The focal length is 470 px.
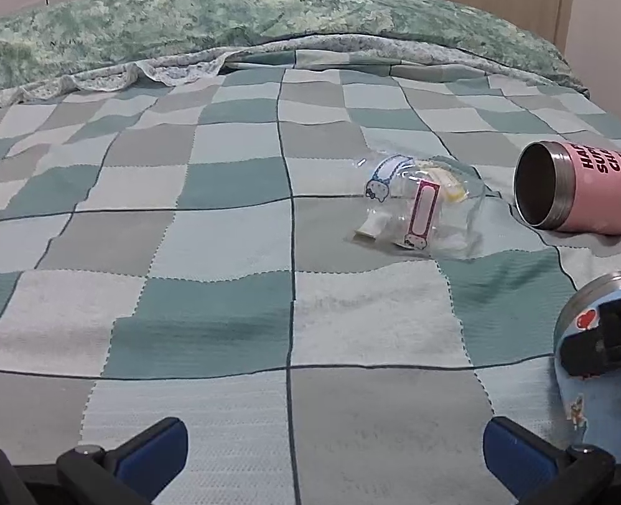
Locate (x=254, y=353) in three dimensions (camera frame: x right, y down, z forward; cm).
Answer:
(-2.8, 5.0, 22.7)

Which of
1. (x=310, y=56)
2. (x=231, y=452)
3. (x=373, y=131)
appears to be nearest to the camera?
(x=231, y=452)

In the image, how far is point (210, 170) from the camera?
439 mm

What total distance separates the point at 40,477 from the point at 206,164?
1.306ft

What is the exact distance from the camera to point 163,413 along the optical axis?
0.642ft

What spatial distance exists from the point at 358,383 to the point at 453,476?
64 millimetres

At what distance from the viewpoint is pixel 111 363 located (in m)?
0.219

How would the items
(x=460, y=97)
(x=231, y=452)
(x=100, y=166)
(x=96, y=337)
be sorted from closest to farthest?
(x=231, y=452) → (x=96, y=337) → (x=100, y=166) → (x=460, y=97)

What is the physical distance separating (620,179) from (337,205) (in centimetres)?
24.3

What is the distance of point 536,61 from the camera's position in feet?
2.881

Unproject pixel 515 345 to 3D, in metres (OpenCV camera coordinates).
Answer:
(0.113, 0.050, 0.236)

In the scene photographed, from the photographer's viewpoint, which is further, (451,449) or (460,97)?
(460,97)

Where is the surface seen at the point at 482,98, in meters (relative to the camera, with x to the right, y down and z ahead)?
(0.277, -0.261, 0.701)

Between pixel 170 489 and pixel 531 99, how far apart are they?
78.4 cm

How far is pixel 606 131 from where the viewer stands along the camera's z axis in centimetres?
59.6

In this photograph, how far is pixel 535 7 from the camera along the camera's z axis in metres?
1.817

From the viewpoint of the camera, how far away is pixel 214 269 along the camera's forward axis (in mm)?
303

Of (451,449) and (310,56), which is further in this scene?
(310,56)

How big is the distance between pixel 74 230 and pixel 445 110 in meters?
0.519

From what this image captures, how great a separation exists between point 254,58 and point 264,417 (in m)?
0.742

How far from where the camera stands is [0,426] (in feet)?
0.594

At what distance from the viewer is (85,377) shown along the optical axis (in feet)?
0.693

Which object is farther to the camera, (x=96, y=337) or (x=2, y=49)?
(x=2, y=49)
